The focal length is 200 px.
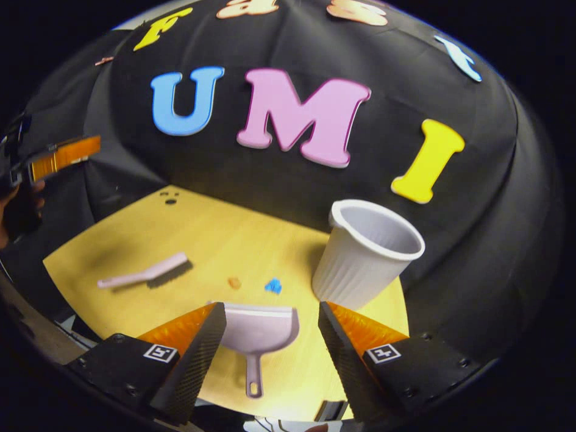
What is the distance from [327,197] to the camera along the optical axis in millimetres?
657

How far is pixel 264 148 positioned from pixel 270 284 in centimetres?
47.1

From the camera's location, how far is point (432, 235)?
0.58 m

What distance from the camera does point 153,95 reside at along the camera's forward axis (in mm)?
485

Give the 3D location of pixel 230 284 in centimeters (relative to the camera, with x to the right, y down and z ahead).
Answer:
(-14.4, 20.0, 45.4)

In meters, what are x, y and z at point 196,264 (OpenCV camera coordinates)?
(-0.257, 0.155, 0.493)

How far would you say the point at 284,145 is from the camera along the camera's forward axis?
0.58 m

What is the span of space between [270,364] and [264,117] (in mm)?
734

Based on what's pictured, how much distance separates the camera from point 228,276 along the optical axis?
484 mm

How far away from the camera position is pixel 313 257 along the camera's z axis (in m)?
0.62

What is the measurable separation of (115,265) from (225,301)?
36.2 centimetres

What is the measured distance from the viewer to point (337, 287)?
0.41m

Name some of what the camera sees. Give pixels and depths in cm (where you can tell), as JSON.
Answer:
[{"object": "blue scrap", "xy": [273, 286], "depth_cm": 47.3}, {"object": "pale pink broom", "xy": [144, 273], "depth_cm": 35.5}, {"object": "white ribbed bin", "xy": [367, 256], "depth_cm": 34.0}, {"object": "pale dustpan", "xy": [258, 329]}, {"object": "orange scrap", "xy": [234, 283], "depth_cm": 45.2}, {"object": "yellow desktop", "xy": [224, 241], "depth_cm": 60.7}]

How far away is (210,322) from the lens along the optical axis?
3.93 inches

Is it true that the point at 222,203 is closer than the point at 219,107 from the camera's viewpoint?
No

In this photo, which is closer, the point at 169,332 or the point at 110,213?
the point at 169,332

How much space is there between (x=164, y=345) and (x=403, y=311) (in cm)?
61.6

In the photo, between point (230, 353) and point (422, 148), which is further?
point (422, 148)
